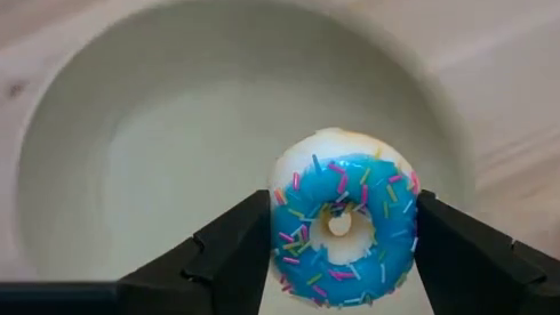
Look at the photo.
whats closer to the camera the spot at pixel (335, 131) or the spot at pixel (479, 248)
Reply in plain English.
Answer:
Between the spot at pixel (479, 248) and the spot at pixel (335, 131), the nearer to the camera turns out to be the spot at pixel (479, 248).
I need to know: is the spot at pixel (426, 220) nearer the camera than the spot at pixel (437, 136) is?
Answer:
Yes
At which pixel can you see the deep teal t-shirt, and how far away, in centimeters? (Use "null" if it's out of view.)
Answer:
null
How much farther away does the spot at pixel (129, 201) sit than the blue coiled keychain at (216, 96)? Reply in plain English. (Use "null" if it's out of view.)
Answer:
null
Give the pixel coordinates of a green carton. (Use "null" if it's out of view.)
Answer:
null
